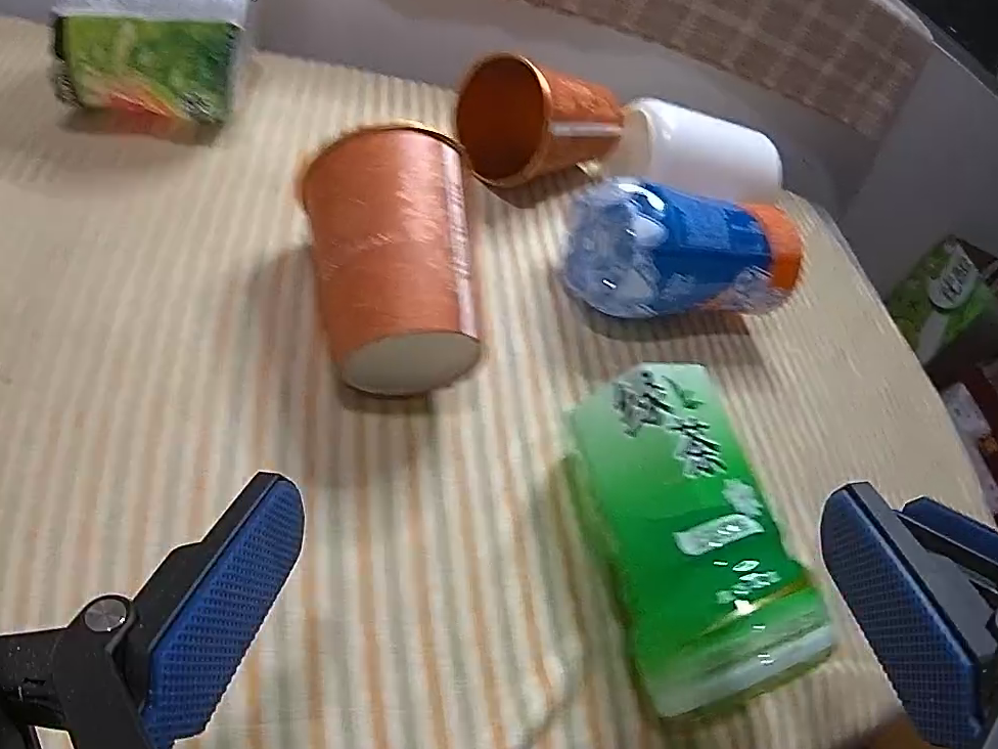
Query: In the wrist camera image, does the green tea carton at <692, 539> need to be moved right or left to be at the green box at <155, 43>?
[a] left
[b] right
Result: a
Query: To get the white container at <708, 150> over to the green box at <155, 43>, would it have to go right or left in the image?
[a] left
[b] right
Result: a
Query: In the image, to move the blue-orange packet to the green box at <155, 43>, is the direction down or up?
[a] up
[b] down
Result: a
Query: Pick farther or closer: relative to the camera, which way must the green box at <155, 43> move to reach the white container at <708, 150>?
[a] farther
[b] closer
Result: a
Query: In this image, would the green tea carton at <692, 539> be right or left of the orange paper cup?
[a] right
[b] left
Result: a
